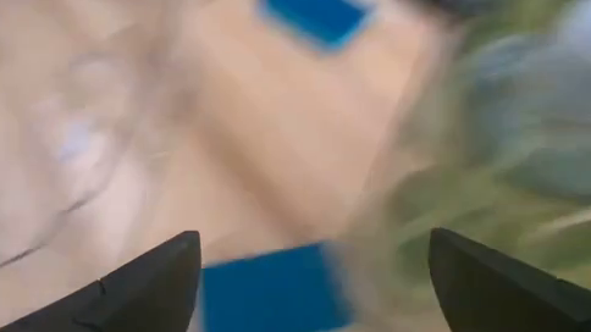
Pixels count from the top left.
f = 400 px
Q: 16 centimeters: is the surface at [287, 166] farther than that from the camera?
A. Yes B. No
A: A
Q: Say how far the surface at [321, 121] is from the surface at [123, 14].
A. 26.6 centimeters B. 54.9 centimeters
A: A
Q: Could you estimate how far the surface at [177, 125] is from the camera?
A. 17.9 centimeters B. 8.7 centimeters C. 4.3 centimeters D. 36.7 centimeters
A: D
